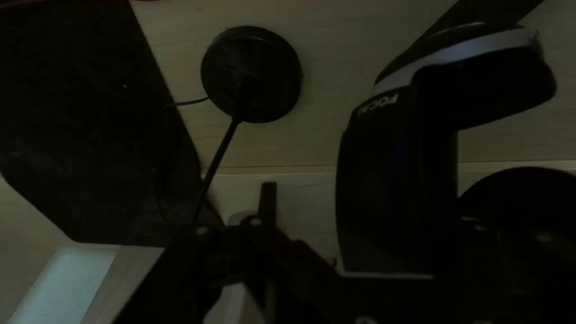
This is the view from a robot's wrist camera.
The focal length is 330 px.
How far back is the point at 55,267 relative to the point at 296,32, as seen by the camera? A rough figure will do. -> Around 18 inches, I think.
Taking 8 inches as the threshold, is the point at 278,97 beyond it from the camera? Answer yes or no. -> Yes.
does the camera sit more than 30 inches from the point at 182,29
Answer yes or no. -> No.
